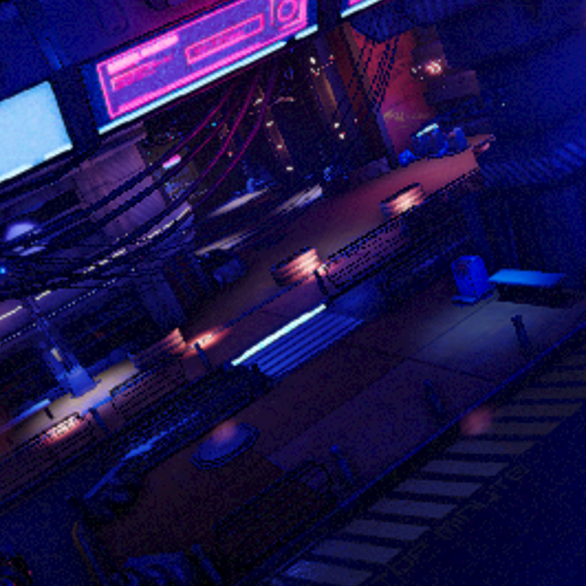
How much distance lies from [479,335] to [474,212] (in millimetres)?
4241

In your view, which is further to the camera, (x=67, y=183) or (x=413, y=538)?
(x=67, y=183)

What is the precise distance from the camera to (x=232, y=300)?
3361 centimetres

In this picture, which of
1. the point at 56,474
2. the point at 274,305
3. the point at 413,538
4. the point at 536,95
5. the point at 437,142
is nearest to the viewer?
the point at 413,538

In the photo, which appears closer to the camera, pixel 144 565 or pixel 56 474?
pixel 144 565

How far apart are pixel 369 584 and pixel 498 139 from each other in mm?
13564

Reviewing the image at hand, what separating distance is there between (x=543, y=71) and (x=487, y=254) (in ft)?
17.5

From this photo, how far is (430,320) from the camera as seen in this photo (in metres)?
21.6

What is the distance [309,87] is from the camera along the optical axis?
1866 inches

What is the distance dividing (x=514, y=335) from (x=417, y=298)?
18.9 feet

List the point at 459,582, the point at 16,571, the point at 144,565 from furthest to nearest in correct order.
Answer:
the point at 16,571, the point at 144,565, the point at 459,582

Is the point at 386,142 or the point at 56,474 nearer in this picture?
the point at 56,474

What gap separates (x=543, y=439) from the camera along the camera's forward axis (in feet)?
46.0

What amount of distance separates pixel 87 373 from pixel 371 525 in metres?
19.5

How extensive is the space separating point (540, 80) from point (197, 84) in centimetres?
1003

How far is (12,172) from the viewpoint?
11814 millimetres

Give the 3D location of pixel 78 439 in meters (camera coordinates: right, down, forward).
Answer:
(-7.74, 5.44, 25.48)

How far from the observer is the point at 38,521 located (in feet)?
68.9

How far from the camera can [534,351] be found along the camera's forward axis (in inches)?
675

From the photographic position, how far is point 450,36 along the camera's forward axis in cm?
2005

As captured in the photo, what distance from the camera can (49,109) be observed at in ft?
37.7

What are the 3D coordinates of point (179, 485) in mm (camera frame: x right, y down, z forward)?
(-3061, 5300, 18707)

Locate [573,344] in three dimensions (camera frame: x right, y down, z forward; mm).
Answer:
(6930, 1336, 17022)
